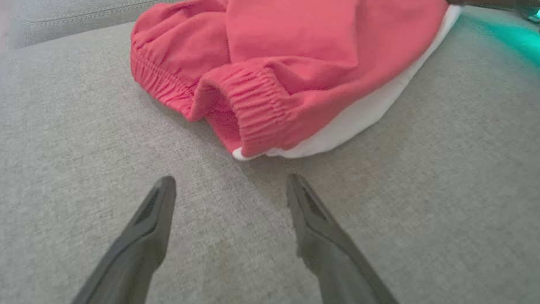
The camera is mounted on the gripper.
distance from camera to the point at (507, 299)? ~11.9 cm
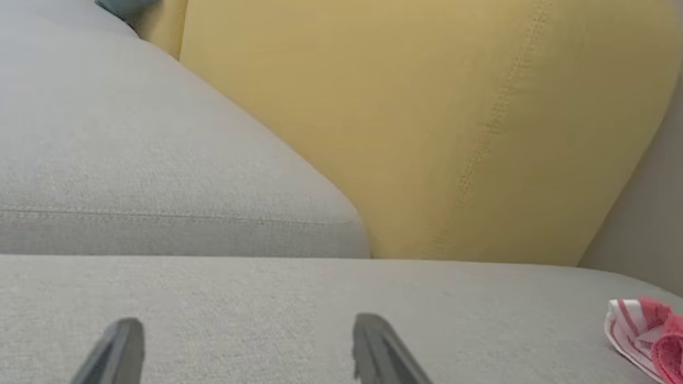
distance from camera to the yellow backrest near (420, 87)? ~71.5 cm
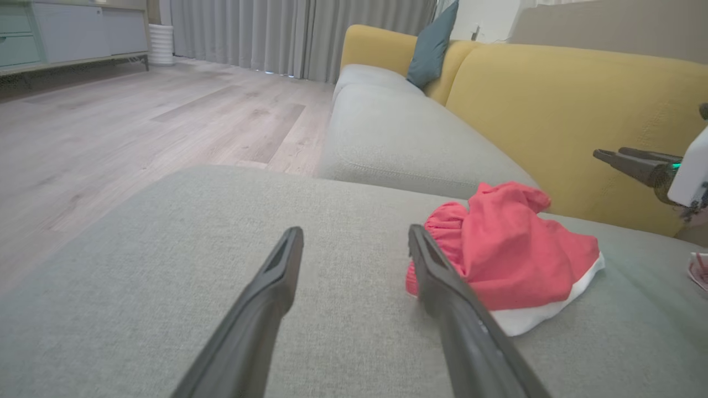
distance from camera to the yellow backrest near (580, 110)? ~64.2 cm
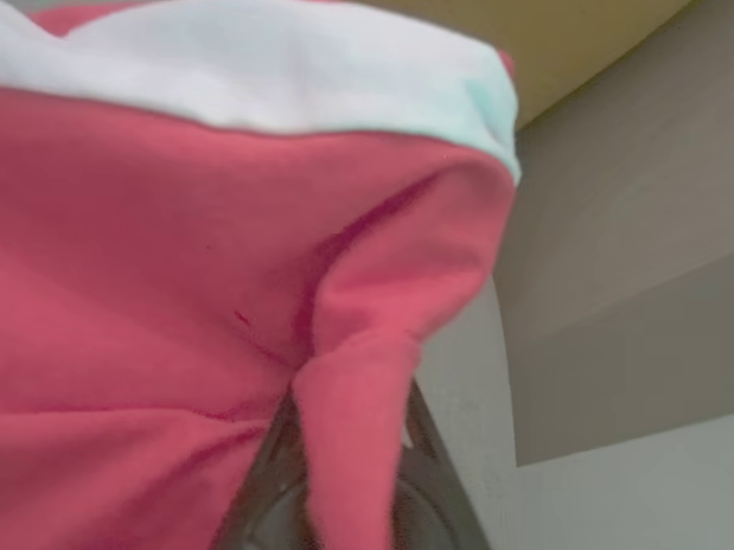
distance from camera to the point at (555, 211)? ~44.2 cm
